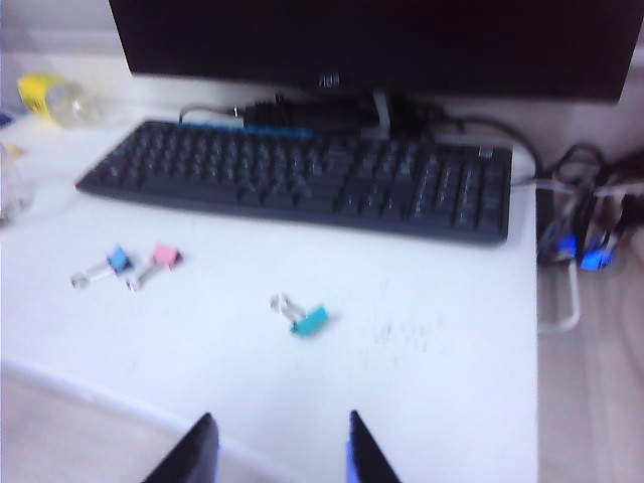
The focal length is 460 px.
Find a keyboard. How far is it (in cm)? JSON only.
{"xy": [415, 188], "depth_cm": 42.8}
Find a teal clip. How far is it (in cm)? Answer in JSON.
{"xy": [305, 322], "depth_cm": 31.8}
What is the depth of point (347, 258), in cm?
39.0
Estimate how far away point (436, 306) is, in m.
0.339
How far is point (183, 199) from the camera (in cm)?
45.5
